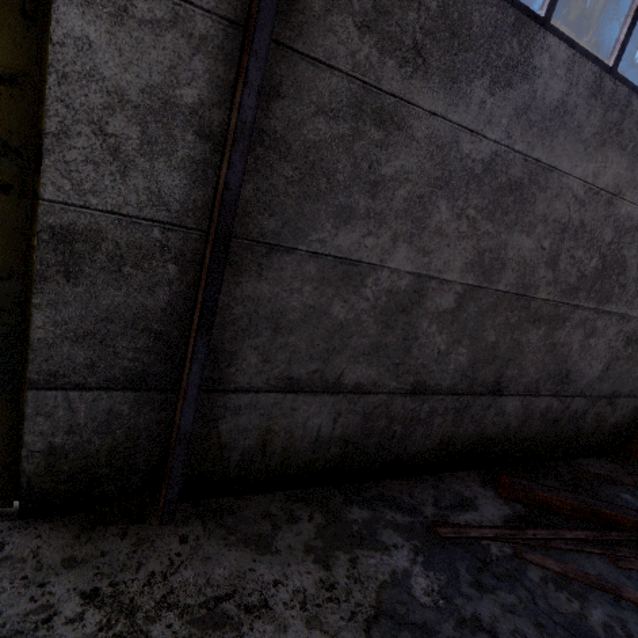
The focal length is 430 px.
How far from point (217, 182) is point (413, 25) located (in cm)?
189

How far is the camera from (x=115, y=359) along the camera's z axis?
3304 millimetres

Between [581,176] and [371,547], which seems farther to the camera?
[581,176]

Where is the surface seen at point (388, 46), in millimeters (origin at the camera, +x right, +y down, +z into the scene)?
(520, -2023, 3243)

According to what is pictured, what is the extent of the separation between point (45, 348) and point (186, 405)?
3.39 feet

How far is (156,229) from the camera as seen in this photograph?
3.08 m

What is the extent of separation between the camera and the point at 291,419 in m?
4.21

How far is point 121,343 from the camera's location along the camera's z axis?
3275 millimetres

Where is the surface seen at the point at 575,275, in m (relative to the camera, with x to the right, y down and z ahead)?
(3.12, -0.52, 5.16)

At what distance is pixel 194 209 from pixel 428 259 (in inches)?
86.8

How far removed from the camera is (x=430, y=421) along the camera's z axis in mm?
5077

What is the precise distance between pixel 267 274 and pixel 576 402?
5341 millimetres

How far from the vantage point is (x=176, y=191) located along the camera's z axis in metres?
3.04

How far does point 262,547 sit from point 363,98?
380 centimetres

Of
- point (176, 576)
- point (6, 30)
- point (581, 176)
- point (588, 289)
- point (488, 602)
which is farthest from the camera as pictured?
point (588, 289)

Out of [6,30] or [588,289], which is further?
[588,289]

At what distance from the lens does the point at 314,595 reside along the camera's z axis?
3.46m

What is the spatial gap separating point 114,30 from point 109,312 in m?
1.75

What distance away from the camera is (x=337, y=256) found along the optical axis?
3739mm

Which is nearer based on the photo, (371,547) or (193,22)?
(193,22)

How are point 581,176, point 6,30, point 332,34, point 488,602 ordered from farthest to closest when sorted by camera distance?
point 581,176, point 488,602, point 332,34, point 6,30

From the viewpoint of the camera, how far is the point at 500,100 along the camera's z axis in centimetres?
381

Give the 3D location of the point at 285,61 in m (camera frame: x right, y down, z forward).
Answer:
(-0.22, -1.76, 3.00)
